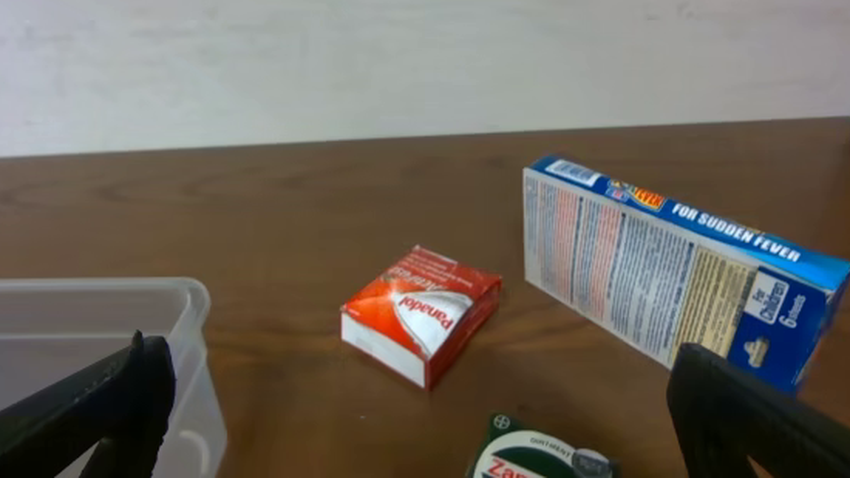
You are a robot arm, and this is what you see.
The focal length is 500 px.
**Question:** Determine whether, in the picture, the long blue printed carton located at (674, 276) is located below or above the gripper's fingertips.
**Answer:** above

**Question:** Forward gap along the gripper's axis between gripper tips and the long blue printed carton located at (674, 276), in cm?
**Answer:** approx. 15.6 centimeters

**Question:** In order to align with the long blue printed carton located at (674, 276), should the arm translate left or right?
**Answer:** right

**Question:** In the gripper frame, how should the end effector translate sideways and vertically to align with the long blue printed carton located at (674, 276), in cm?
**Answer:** right: 13.6 centimeters and down: 7.9 centimeters

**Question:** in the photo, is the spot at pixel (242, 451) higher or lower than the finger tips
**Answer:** lower

